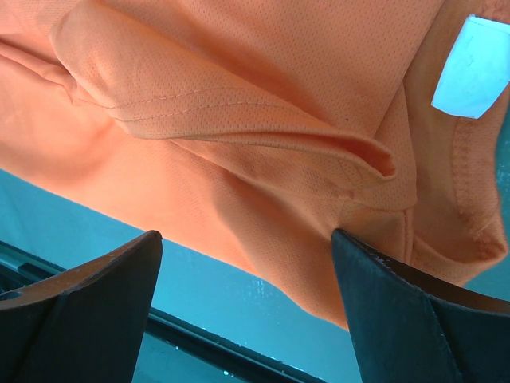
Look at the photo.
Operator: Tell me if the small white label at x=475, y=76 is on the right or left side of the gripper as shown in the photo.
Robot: right
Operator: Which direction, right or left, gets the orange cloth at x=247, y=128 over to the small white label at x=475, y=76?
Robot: right
